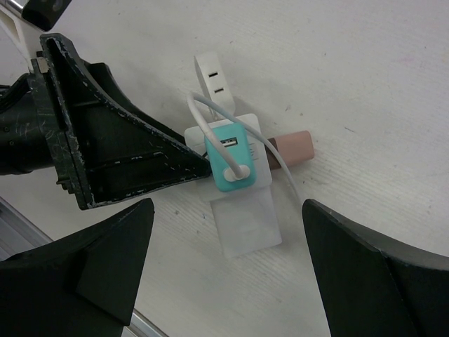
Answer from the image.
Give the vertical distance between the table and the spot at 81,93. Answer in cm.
Measured up from the table, the spot at 81,93 is at 15.5 cm.
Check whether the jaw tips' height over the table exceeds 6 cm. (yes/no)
Yes.
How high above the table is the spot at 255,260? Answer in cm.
Measured up from the table, the spot at 255,260 is at 0.0 cm.
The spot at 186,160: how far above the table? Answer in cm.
Relative to the table, the height of the spot at 186,160 is 10.6 cm.
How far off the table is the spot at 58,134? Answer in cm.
The spot at 58,134 is 15.8 cm above the table.
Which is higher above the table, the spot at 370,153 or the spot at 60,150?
The one that's higher is the spot at 60,150.
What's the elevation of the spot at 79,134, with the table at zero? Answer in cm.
Measured up from the table, the spot at 79,134 is at 14.8 cm.
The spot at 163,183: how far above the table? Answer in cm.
Relative to the table, the height of the spot at 163,183 is 10.9 cm.
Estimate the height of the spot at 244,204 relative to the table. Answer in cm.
Measured up from the table, the spot at 244,204 is at 5.7 cm.
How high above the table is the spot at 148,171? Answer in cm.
The spot at 148,171 is 11.7 cm above the table.
